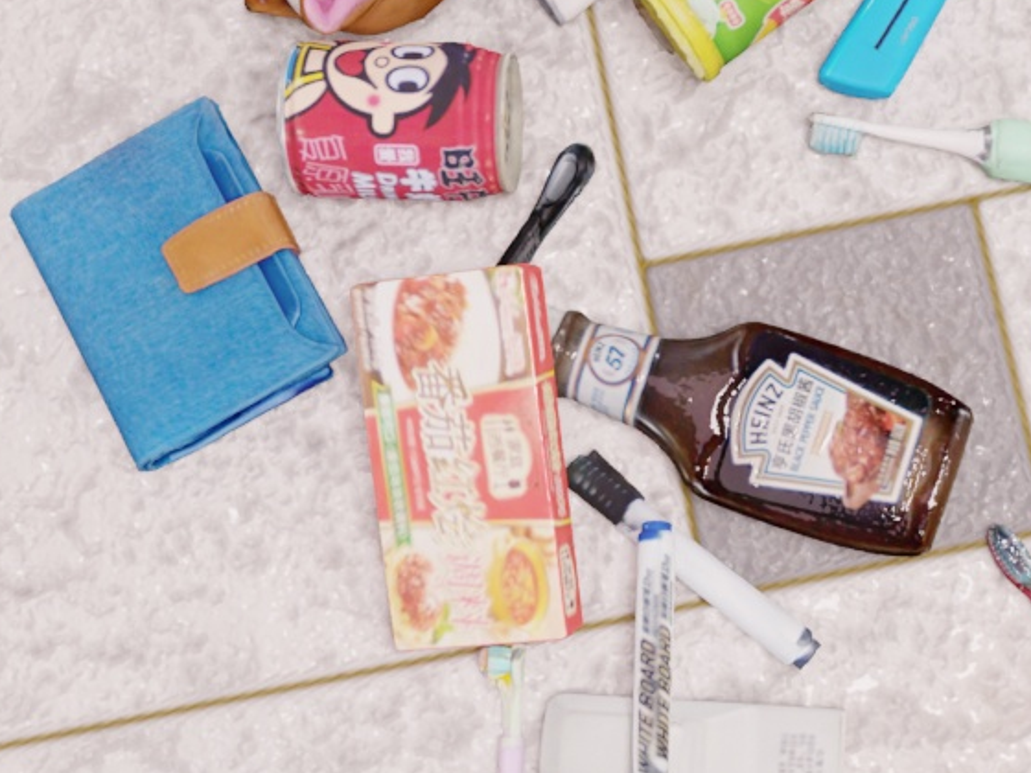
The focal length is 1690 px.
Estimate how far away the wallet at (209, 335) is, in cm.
72.2
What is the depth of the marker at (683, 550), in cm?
70.9
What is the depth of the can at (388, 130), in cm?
71.6
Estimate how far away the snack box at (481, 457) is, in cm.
69.0
